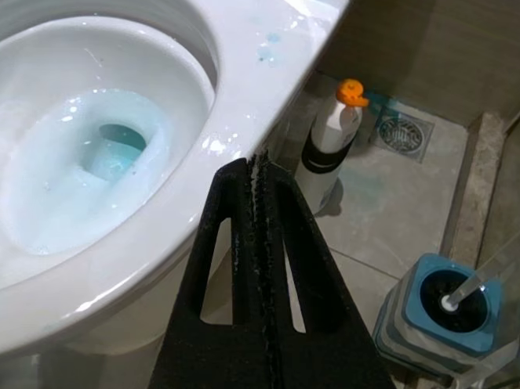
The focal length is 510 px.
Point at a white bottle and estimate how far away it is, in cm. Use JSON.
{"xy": [340, 113], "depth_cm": 63.5}
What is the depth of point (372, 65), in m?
0.920
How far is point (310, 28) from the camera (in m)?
0.479
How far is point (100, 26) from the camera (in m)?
0.577
